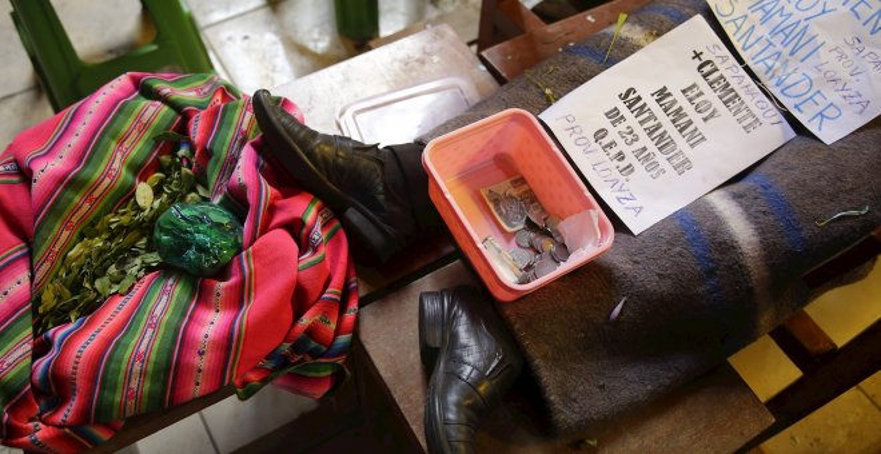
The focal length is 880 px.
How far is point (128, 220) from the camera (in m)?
1.090
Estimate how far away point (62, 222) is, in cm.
106.6
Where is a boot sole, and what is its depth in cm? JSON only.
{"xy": [329, 194], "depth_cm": 111.7}
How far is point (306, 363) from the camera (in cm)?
106.1
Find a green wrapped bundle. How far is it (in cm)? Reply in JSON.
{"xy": [198, 238], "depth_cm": 102.2}
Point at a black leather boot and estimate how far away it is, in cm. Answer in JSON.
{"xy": [351, 180], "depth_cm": 112.0}
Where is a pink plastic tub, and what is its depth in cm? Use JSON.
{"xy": [495, 166], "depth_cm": 116.5}
